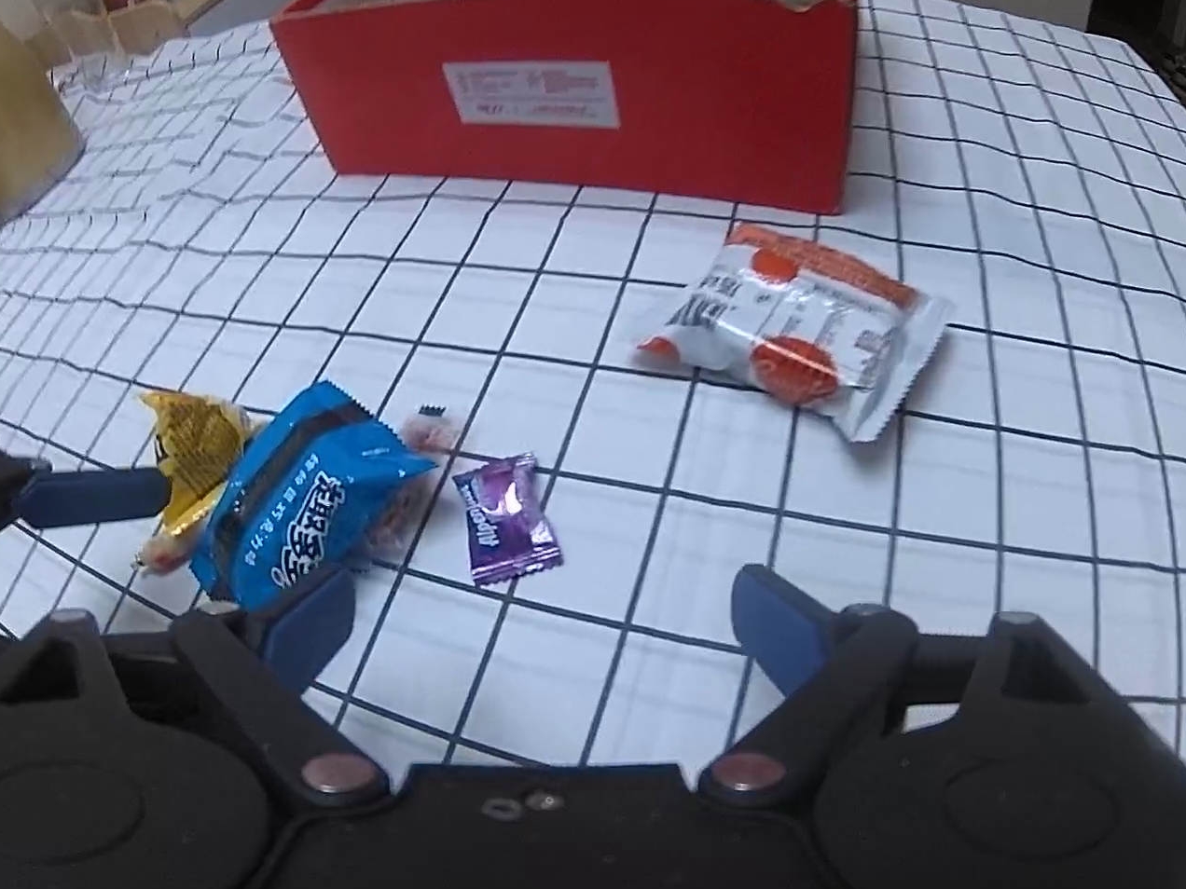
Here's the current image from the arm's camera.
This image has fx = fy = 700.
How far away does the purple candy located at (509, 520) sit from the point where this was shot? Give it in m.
0.221 m
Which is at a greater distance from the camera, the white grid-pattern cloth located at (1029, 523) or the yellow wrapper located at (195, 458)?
the yellow wrapper
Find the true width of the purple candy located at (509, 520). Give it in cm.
2.5 cm
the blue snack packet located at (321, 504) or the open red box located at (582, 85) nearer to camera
the blue snack packet
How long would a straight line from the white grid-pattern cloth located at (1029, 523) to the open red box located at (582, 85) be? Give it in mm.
245 mm
